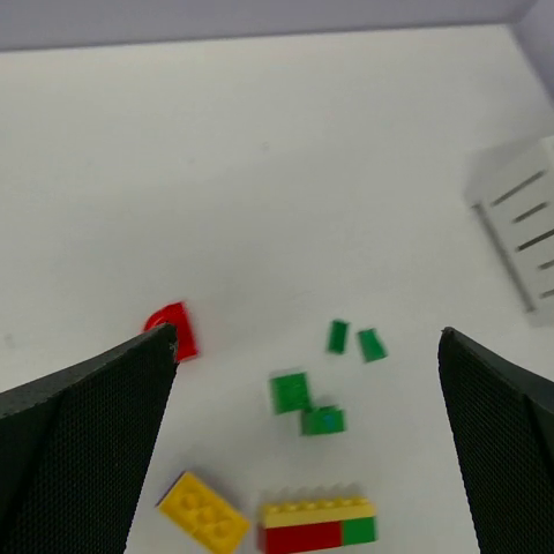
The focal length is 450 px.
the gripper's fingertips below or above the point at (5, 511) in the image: above
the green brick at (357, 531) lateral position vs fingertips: right by 3.3 cm
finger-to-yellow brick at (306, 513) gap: 27.0 cm
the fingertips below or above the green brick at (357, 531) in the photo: above
